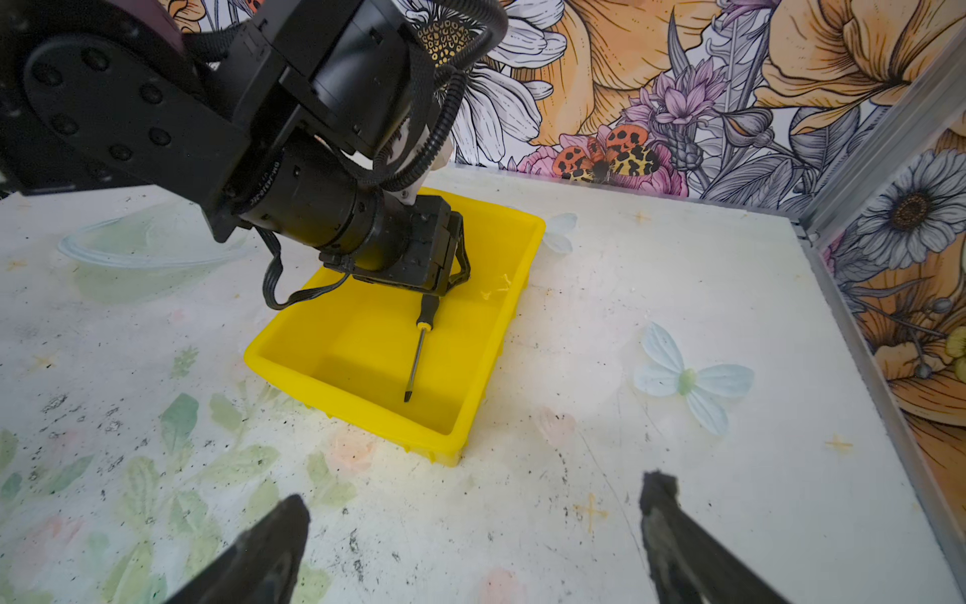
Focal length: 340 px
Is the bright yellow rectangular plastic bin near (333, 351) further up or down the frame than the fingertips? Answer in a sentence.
The bright yellow rectangular plastic bin near (333, 351) is further up in the frame.

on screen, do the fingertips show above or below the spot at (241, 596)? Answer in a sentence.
The fingertips appear above the spot at (241, 596) in the photo.

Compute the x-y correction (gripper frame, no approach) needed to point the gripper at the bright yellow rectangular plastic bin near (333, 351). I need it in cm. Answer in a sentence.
In the tool frame, pointing the fingers straight at the bright yellow rectangular plastic bin near (333, 351) calls for a shift of 14 cm left and 9 cm down.

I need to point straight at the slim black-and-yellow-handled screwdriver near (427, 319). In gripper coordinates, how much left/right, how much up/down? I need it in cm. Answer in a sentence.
In the gripper's frame, pointing the fingers straight at the slim black-and-yellow-handled screwdriver near (427, 319) calls for a shift of 4 cm left and 7 cm down.

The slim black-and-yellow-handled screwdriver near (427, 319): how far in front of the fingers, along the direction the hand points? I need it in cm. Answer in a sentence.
For the fingertips to be even with the slim black-and-yellow-handled screwdriver near (427, 319), the arm must advance 24 cm.

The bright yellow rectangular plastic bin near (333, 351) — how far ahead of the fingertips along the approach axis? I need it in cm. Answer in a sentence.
Only counting the approach direction, the bright yellow rectangular plastic bin near (333, 351) is forward of the fingertip plane by 22 cm.

